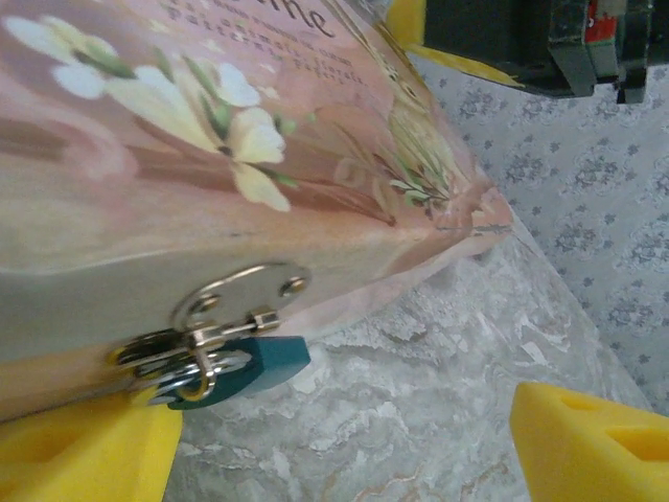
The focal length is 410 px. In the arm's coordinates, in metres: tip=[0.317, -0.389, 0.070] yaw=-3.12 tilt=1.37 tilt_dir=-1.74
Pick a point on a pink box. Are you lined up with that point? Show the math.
Pink box: pixel (188, 178)
Going straight down, the gripper lands at: (217, 466)
Gap right in the image: about -0.056 m
Gap up in the image: about 0.000 m
Image right, in the arm's axes = (cos(yaw), sin(yaw)) = (cos(-3.12), sin(-3.12)) = (-1.000, -0.022)
Image up, in the arm's axes = (-sin(yaw), cos(yaw)) = (0.022, -1.000)
Move = gap right * image right + gap up * image up = -0.056 * (-1.000, -0.022) + 0.000 * (0.022, -1.000) = (0.056, 0.001) m
New position = tip + move = (0.317, -0.389) + (0.056, 0.001) = (0.373, -0.388) m
Length of the move = sqrt(0.056^2 + 0.001^2) = 0.056 m
Lined up (within 0.02 m)? 0.056 >= 0.02, so no
